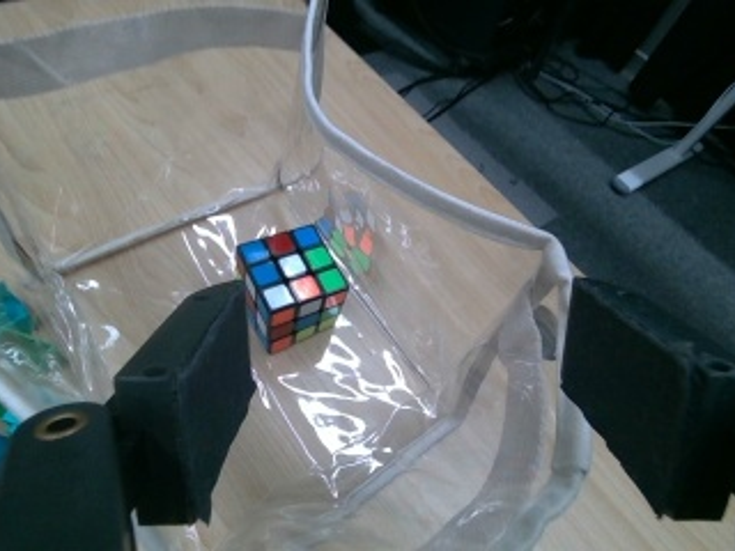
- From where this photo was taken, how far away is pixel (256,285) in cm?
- 30.7 cm
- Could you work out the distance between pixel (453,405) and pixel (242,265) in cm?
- 17.6 cm
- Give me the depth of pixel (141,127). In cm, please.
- 43.1 cm
